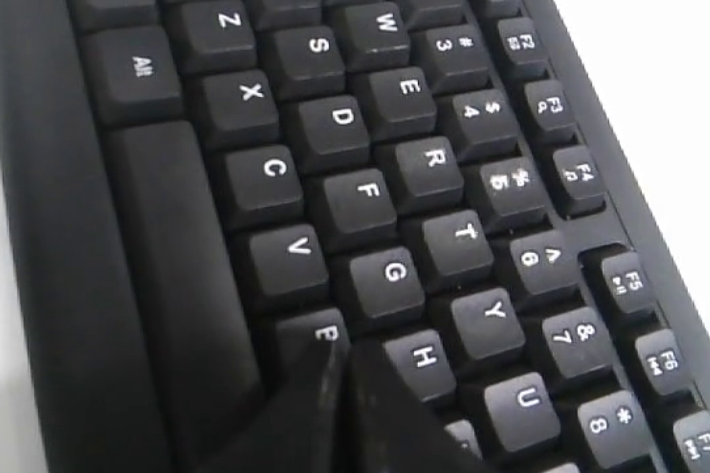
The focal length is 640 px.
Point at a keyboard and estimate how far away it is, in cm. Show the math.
Pixel: (271, 153)
Edges: (16, 265), (673, 265)
Apparent size = 673 - 16 = 657 px
True size ≈ 15.0 cm
Distance = focal length · true size / apparent size = 640 · 15.0 / 657 = 14.6 cm
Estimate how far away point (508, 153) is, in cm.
16.1
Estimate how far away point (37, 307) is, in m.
0.13
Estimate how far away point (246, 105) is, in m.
0.14
